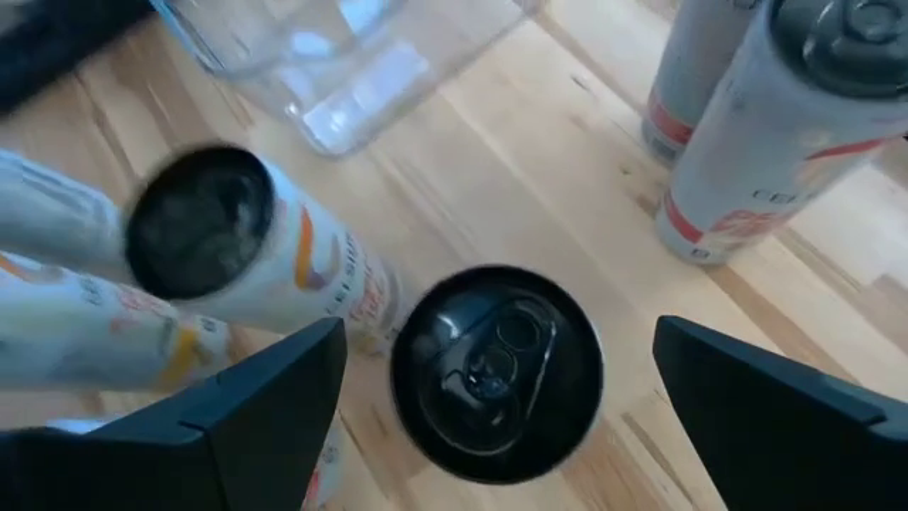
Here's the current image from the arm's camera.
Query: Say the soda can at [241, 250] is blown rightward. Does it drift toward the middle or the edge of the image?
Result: the middle
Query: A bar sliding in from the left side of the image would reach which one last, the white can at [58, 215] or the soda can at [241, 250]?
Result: the soda can
